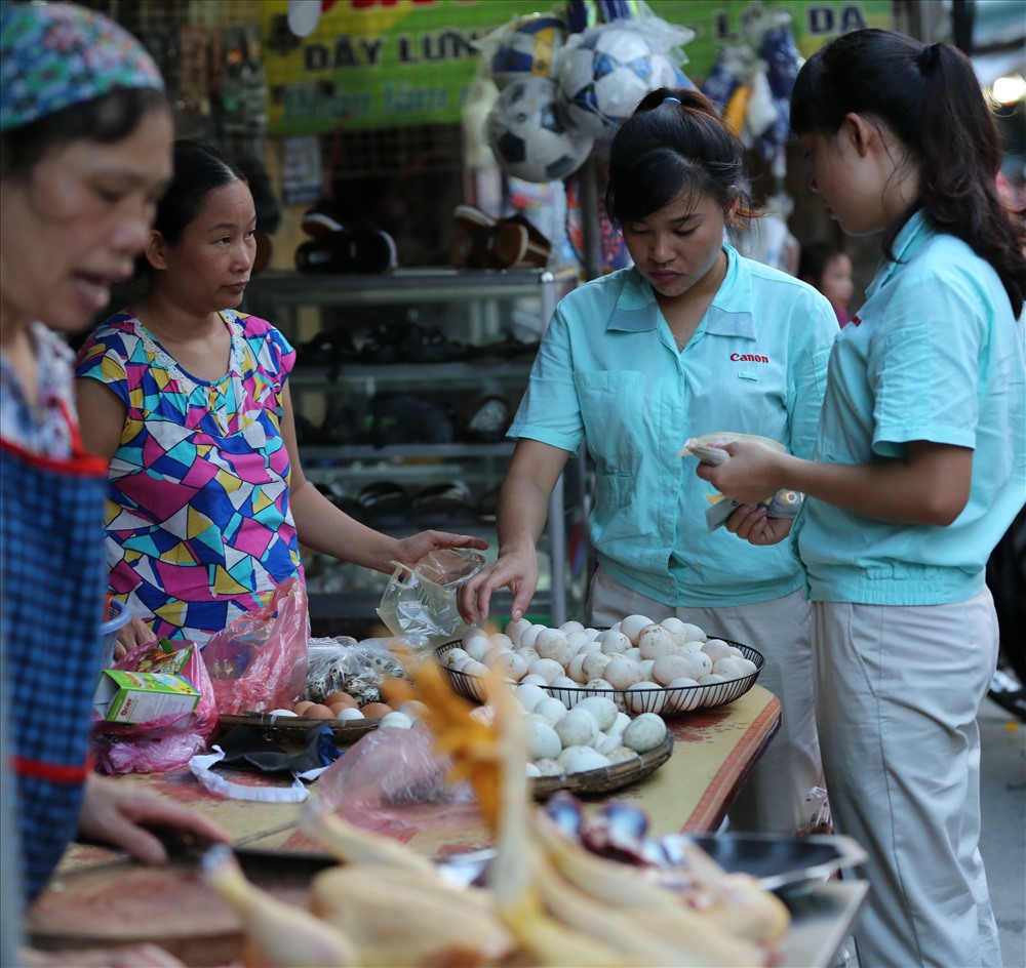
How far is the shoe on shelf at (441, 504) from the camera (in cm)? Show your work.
Endpoints: (411, 505), (471, 505)
Real span ≈ 23.9 cm
Span in the image = 471 - 411 = 60 px
Focal length ≈ 1250 px
Distance from the camera = focal length × real span / span in the image = 1250 × 23.9 / 60 = 497.9 cm
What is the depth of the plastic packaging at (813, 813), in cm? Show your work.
Endpoints: (815, 786), (815, 834)
Real span ≈ 10.3 cm
Span in the image = 834 - 786 = 48 px
Distance from the camera = focal length × real span / span in the image = 1250 × 10.3 / 48 = 268.2 cm
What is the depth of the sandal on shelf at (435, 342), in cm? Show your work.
Endpoints: (399, 346), (463, 346)
Real span ≈ 24.7 cm
Span in the image = 463 - 399 = 64 px
Distance from the camera = focal length × real span / span in the image = 1250 × 24.7 / 64 = 482.4 cm
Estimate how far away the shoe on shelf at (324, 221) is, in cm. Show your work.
Endpoints: (301, 225), (342, 225)
Real span ≈ 16.8 cm
Span in the image = 342 - 301 = 41 px
Distance from the camera = focal length × real span / span in the image = 1250 × 16.8 / 41 = 512.2 cm
